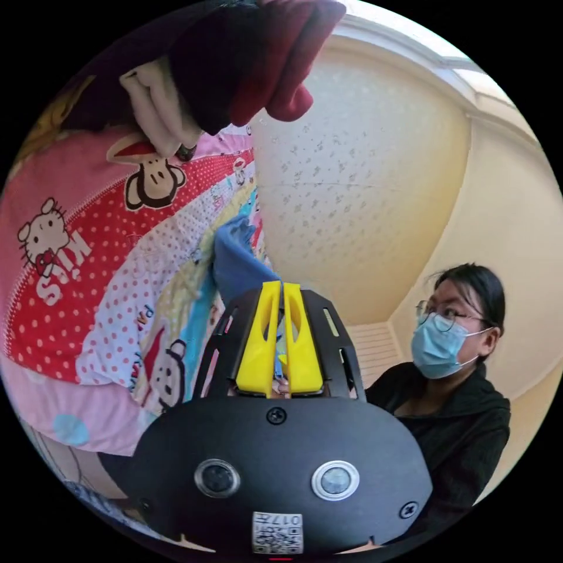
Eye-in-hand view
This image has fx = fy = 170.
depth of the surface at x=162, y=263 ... 0.342 m
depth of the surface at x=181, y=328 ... 0.423 m
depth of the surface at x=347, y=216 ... 1.748 m
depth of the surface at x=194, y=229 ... 0.491 m
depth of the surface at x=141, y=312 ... 0.265 m
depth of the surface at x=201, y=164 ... 0.471 m
